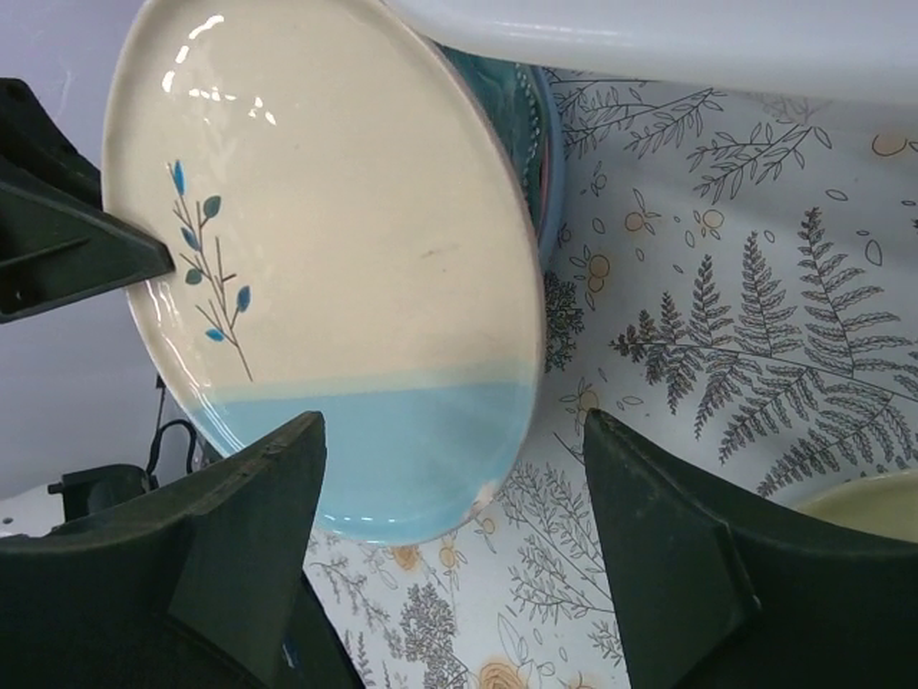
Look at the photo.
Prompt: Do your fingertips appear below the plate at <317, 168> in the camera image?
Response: yes

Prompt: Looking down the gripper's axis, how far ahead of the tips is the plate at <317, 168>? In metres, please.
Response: approx. 0.078 metres

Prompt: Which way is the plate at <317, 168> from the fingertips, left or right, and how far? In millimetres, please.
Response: left 44 millimetres

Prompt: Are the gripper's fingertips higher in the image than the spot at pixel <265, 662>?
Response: yes

